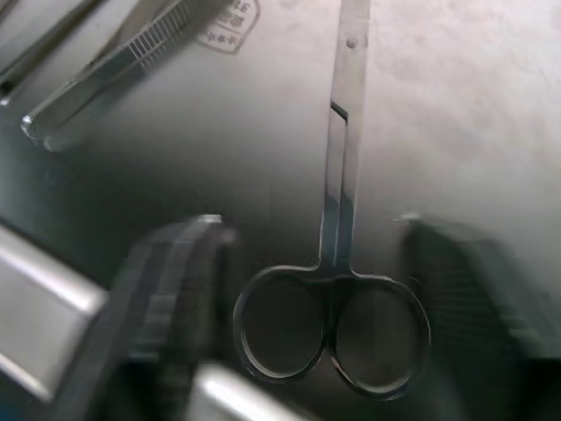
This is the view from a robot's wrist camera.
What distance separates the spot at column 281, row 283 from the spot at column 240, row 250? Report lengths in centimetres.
Close to 1.4 centimetres.
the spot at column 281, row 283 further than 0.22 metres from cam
nope
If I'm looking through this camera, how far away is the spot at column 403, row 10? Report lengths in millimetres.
Its depth is about 130 millimetres.
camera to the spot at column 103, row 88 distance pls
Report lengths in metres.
The camera is 0.131 metres from the spot at column 103, row 88.
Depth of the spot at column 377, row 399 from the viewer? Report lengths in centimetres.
That's 9.8 centimetres.
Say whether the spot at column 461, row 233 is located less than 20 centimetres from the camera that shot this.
yep
